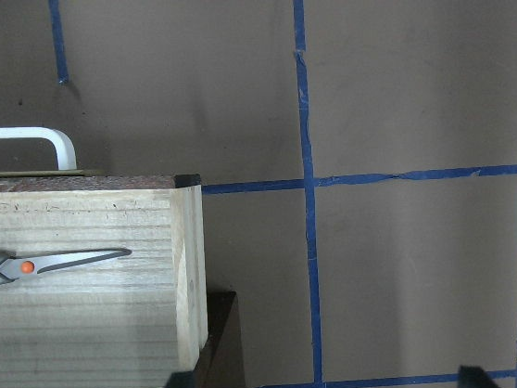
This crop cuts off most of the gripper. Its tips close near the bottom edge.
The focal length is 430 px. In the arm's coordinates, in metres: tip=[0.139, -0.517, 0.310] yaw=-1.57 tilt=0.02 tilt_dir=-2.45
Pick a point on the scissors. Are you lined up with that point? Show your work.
Scissors: pixel (9, 268)
Going straight down, the gripper lands at: (299, 240)
Error right in the picture ≈ -0.237 m
Error up in the picture ≈ 0.003 m
Picture right, in the arm's axes = (cos(yaw), sin(yaw)) = (cos(-1.57), sin(-1.57)) = (0.001, -1.000)
Picture up, in the arm's axes = (-sin(yaw), cos(yaw)) = (1.000, 0.001)
Move = error right * picture right + error up * picture up = -0.237 * (0.001, -1.000) + 0.003 * (1.000, 0.001) = (0.003, 0.237) m
New position = tip + move = (0.139, -0.517) + (0.003, 0.237) = (0.142, -0.280) m
Length of the move = sqrt(0.003^2 + 0.237^2) = 0.237 m
Lined up (within 0.02 m)? 0.237 >= 0.02, so no
